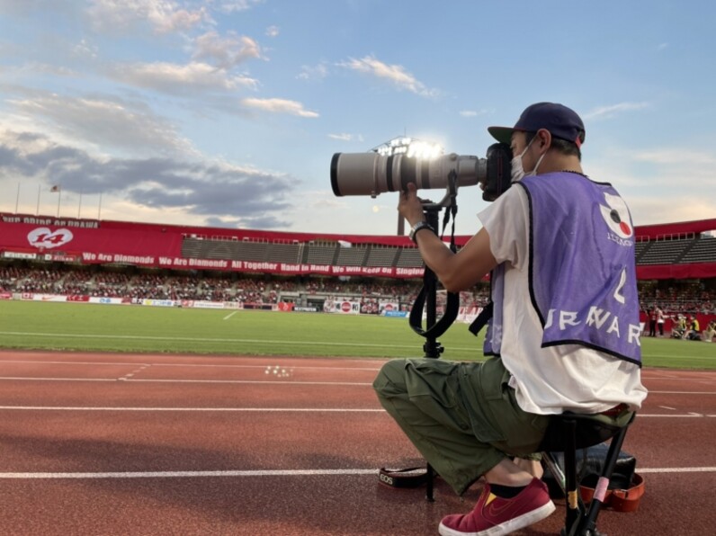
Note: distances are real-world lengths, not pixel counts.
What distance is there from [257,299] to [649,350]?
4466 centimetres

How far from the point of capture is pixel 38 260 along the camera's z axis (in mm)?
60500

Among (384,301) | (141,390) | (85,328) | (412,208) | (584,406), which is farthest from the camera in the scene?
(384,301)

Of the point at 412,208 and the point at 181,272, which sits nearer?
the point at 412,208

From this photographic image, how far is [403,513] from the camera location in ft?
9.82

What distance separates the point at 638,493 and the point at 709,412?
468cm

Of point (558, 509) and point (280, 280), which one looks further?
point (280, 280)

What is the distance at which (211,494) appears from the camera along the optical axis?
3.20 meters

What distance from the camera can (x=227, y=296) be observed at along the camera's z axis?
58000 mm

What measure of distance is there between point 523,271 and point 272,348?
1141 cm

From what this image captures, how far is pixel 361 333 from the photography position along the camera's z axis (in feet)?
67.8

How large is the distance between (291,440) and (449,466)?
236cm

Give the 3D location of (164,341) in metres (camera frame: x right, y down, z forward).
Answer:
(-5.09, 1.93, 13.83)

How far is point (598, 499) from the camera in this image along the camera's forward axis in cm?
230

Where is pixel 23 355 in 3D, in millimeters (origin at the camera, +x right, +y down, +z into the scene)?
(-6327, 1660, 9969)

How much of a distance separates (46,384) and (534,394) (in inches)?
276

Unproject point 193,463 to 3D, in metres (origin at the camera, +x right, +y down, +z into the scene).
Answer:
(-1.19, 1.42, 3.82)

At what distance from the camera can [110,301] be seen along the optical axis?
1802 inches

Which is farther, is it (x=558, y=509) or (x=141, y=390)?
(x=141, y=390)

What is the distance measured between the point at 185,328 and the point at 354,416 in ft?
47.5

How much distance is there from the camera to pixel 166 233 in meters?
64.9

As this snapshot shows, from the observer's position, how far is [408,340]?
18000 millimetres

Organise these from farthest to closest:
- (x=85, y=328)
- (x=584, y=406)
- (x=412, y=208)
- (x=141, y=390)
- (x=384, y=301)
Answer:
(x=384, y=301) → (x=85, y=328) → (x=141, y=390) → (x=412, y=208) → (x=584, y=406)
